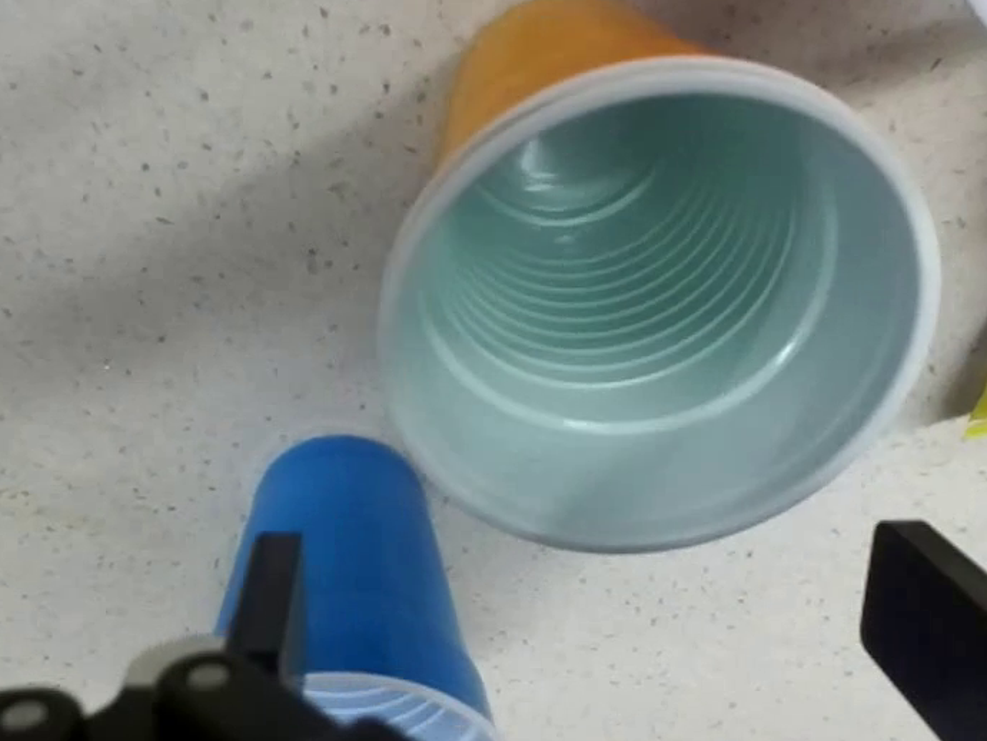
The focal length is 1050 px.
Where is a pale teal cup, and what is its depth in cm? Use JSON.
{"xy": [637, 306], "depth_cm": 23.9}
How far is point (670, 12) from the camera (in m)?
0.26
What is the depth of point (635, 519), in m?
0.21
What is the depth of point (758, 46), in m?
0.26
